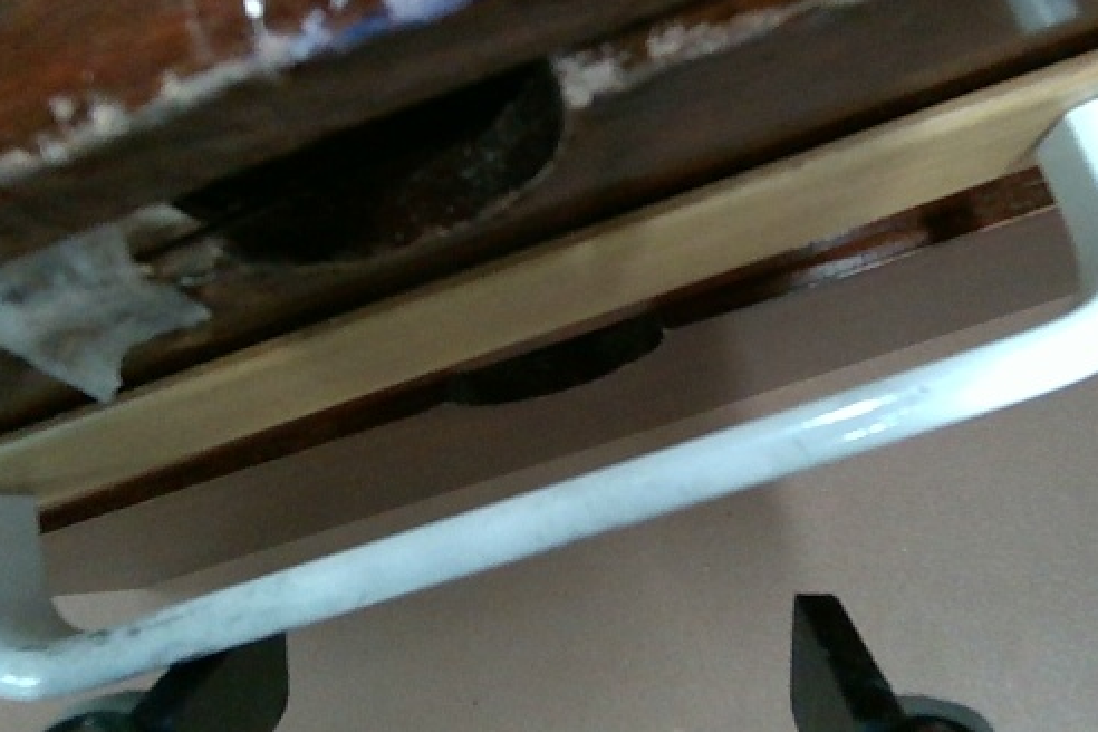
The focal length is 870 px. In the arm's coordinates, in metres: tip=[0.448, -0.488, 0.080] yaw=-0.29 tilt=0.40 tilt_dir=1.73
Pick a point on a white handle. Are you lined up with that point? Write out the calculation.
White handle: pixel (7, 637)
Spot straight below the gripper: (612, 610)
Error right in the picture ≈ -0.056 m
Error up in the picture ≈ 0.006 m (measured parallel to the ground, though from here the point appears below the landing spot)
Picture right, in the arm's axes = (cos(yaw), sin(yaw)) = (cos(-0.29), sin(-0.29)) = (0.958, -0.286)
Picture up, in the arm's axes = (-sin(yaw), cos(yaw)) = (0.286, 0.958)
Move = error right * picture right + error up * picture up = -0.056 * (0.958, -0.286) + 0.006 * (0.286, 0.958) = (-0.052, 0.022) m
Goal = tip + move = (0.448, -0.488) + (-0.052, 0.022) = (0.396, -0.466) m
Length of the move = sqrt((-0.052)^2 + 0.022^2) = 0.056 m
Lined up (within 0.02 m)? 0.056 >= 0.02, so no
